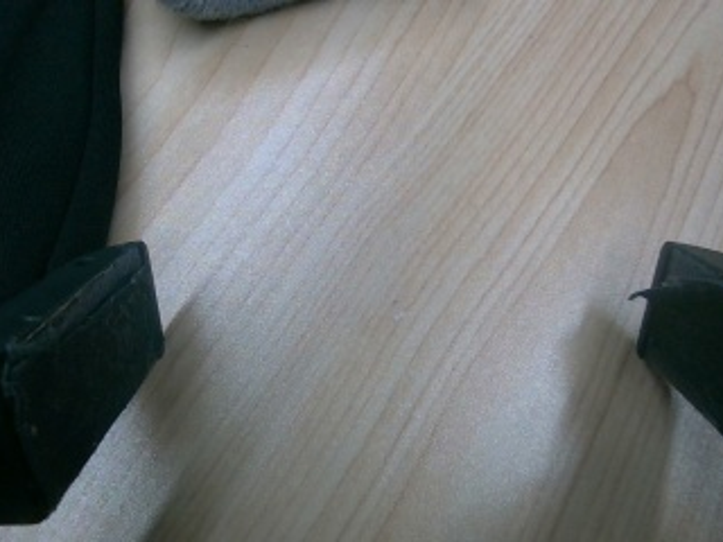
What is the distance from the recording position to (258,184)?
11.0 cm

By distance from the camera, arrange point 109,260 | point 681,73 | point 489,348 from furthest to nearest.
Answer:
point 681,73 → point 489,348 → point 109,260

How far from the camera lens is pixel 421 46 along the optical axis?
12.5cm

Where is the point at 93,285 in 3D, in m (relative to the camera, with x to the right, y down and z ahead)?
(-0.037, 0.002, 0.068)

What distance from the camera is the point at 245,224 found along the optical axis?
106 mm

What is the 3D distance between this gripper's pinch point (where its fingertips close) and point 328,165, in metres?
0.03

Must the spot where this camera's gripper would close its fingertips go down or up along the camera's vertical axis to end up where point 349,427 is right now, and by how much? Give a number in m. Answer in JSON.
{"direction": "down", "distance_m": 0.027}

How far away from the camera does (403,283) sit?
0.10 meters

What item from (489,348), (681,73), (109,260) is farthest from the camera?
(681,73)

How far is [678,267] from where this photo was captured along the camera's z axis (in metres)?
0.08

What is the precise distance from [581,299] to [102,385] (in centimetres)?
8.7

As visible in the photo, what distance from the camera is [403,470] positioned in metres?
0.09

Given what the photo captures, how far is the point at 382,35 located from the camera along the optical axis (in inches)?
4.98

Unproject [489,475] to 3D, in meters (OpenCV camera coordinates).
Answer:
(0.023, 0.037, 0.088)

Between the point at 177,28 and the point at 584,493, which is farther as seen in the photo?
the point at 177,28

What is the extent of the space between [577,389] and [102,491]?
0.09 m

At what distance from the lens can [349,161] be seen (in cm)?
11.2

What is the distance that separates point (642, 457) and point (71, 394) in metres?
0.09

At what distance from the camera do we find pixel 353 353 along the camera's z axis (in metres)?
0.10

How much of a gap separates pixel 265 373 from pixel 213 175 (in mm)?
47

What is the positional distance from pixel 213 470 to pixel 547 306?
0.07m

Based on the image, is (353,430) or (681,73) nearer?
(353,430)

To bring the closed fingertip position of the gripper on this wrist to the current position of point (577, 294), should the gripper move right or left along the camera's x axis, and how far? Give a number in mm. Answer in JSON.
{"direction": "right", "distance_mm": 33}

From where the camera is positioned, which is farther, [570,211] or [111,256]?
[570,211]

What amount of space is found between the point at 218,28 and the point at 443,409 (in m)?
0.11

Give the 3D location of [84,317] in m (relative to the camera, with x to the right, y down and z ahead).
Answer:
(-0.037, 0.006, 0.065)

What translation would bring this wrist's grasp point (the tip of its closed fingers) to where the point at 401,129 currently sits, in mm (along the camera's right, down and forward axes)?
(-2, -35, 4)
